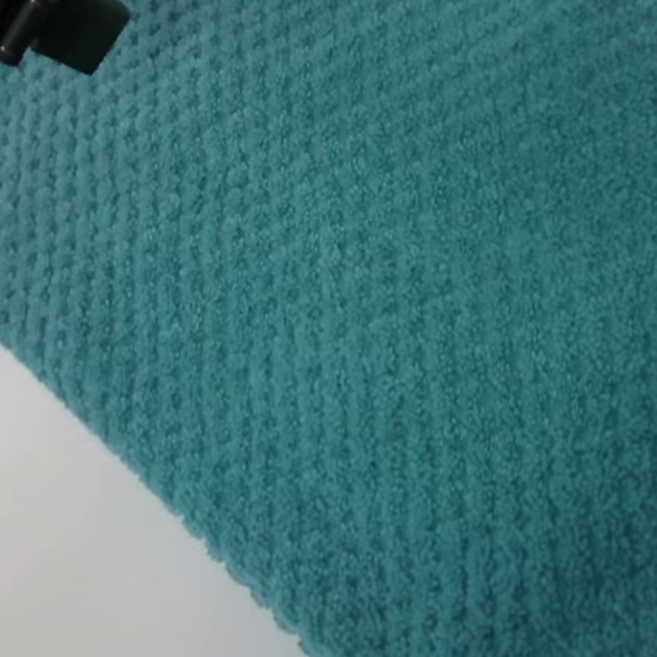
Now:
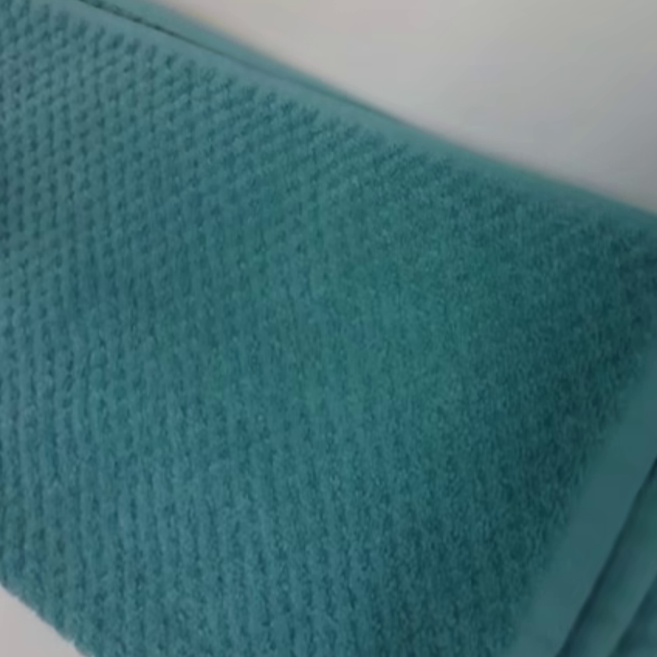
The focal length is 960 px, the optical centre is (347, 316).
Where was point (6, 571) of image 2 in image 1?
[109, 423]
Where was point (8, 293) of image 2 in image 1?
[133, 89]
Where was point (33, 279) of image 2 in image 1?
[164, 73]
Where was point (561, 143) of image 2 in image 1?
out of view
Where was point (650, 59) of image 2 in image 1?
out of view
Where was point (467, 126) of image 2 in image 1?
out of view
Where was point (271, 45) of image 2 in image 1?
out of view
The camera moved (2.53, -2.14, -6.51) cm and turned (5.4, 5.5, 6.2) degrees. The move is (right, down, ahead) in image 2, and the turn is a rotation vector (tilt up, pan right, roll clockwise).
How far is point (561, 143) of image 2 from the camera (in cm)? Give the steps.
Match in image 1: out of view, so can't triangulate
Depth ≈ 27.2 cm
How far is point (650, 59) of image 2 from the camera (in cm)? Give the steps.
Match in image 1: out of view, so can't triangulate
Depth ≈ 26.9 cm
